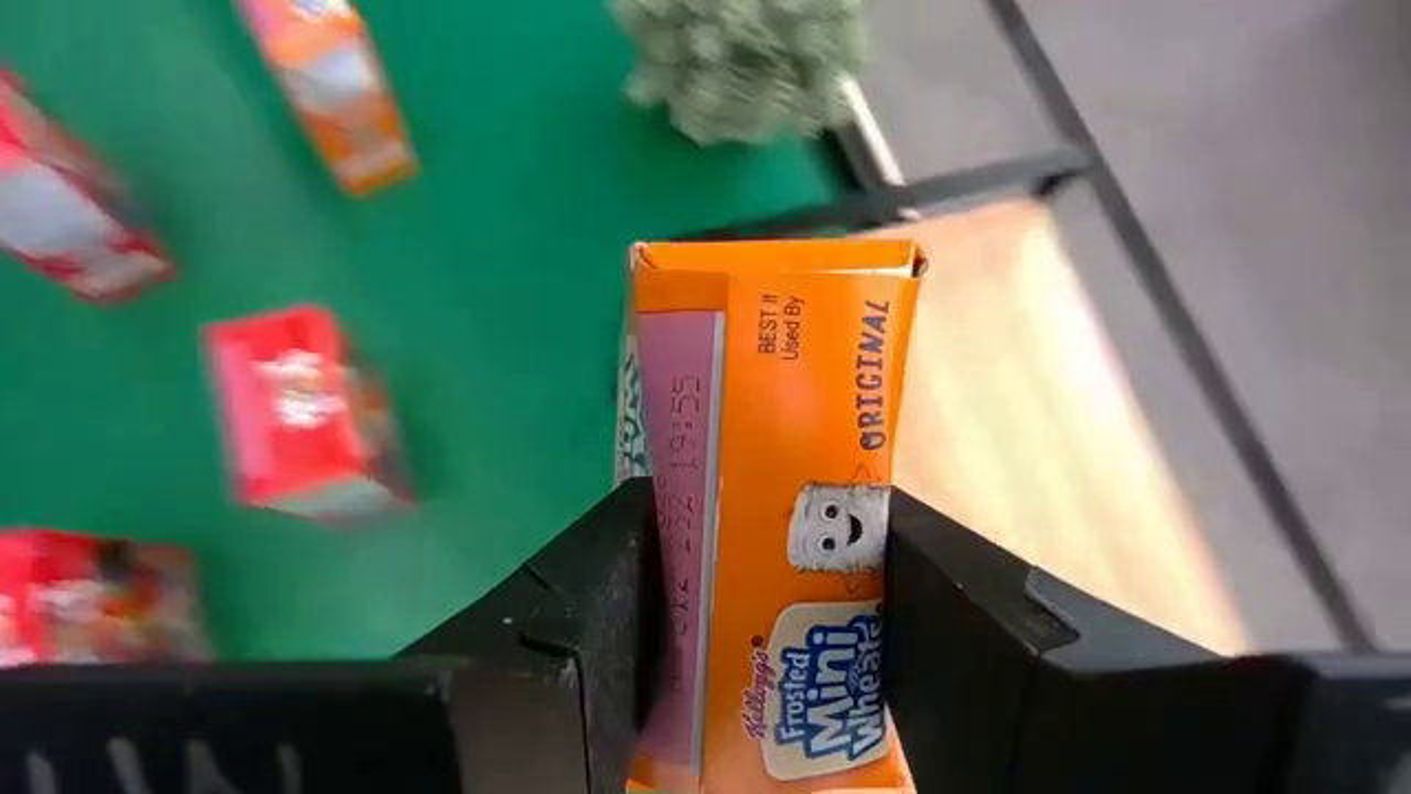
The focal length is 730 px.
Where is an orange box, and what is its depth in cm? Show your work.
Location: (340, 84)
Opposite edges: (291, 105), (378, 62)
Apparent size = sqrt((378 - 291)^2 + (105 - 62)^2) = 97 px
Actual size: about 4.6 cm
Distance from the camera = focal length * actual size / apparent size = 730 * 4.6 / 97 = 34.6 cm
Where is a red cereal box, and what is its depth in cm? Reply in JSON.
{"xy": [95, 592], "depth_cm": 28.1}
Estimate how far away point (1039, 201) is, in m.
0.33
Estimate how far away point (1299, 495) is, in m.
1.44
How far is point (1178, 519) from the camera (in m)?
0.30
